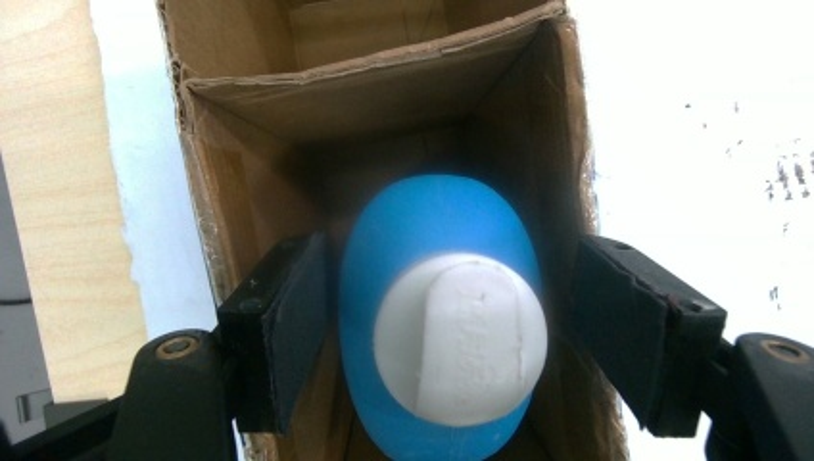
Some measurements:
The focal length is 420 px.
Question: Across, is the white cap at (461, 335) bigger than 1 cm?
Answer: Yes

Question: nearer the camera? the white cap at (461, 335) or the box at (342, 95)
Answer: the white cap

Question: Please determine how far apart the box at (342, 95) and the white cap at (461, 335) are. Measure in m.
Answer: Around 0.088 m.

